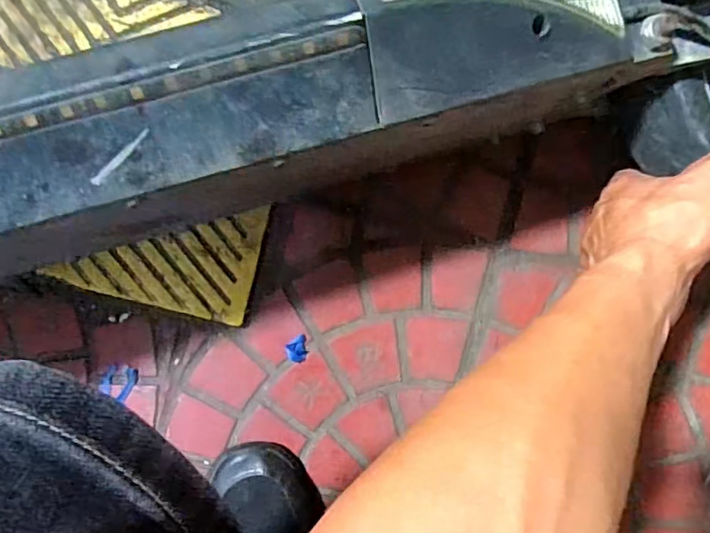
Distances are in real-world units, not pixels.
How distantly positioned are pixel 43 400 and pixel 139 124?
0.17m

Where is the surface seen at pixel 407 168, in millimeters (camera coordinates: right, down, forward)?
(45, -81, 501)

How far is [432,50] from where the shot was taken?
0.980 ft

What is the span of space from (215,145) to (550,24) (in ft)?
0.59

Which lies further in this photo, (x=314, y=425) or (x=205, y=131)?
(x=314, y=425)

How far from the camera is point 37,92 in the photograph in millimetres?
271

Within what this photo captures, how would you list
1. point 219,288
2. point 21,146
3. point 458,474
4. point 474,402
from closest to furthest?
point 458,474 → point 474,402 → point 21,146 → point 219,288

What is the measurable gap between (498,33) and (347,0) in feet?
0.26

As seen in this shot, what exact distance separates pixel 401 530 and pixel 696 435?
1.454 ft

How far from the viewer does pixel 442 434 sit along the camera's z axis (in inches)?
7.85

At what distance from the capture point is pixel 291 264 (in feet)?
1.65

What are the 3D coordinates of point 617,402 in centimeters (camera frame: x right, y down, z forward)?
(11.1, 5.8, 24.1)

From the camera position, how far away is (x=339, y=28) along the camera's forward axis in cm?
28.1

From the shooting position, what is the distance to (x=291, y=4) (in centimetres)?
28.7

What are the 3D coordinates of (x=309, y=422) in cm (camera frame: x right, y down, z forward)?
(-4.1, 14.1, 50.3)

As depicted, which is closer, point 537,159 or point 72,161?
point 72,161

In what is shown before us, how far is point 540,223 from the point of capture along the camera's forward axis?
51.3 centimetres

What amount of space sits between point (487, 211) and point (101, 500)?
417mm

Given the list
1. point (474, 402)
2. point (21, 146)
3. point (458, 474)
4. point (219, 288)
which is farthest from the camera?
point (219, 288)

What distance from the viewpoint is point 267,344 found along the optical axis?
50.4 cm

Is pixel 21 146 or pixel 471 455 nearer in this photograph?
pixel 471 455

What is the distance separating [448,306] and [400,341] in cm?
5.3

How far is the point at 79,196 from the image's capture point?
0.29 m
